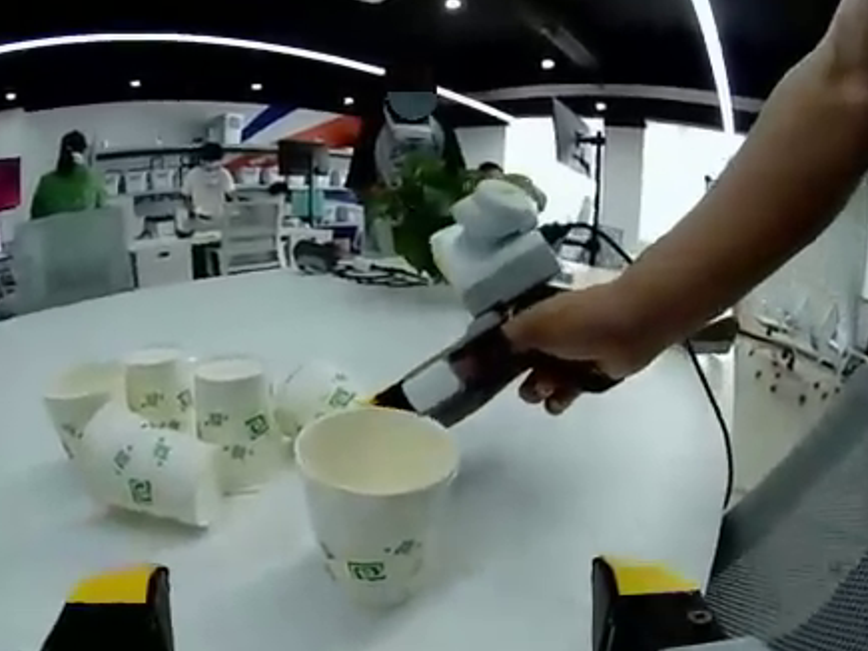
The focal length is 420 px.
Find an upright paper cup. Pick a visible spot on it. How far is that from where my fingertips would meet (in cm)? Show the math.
Where the fingertips would meet: pixel (370, 532), depth: about 12.4 cm
Upright paper cup: pixel (376, 498), depth: about 15.5 cm
Ahead = object depth - fingertip depth = 15.5 - 12.4 = 3.1 cm
Right of the fingertips: about 0.1 cm
Down from the fingertips: about -0.2 cm
Straight-line distance = sqrt(ahead^2 + right^2 + down^2) = sqrt(3.1^2 + 0.1^2 + (-0.2)^2) = 3.1 cm
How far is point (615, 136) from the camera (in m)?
4.55
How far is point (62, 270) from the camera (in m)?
1.15
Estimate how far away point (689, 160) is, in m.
3.82
